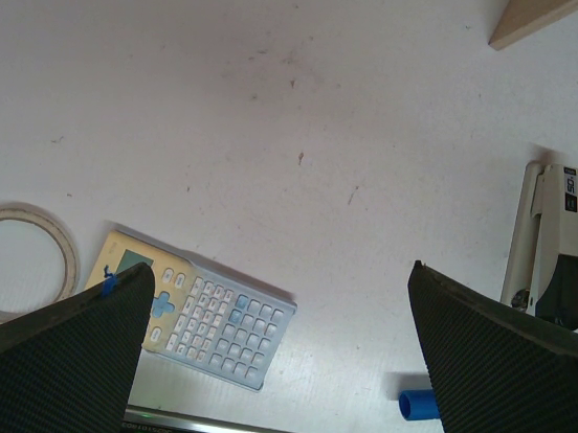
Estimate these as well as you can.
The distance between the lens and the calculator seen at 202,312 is 326 mm.
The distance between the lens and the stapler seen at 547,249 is 355 mm.
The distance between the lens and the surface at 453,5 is 372 mm.
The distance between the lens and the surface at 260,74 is 343 mm.
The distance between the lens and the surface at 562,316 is 335 mm.
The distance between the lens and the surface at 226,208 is 341 mm.
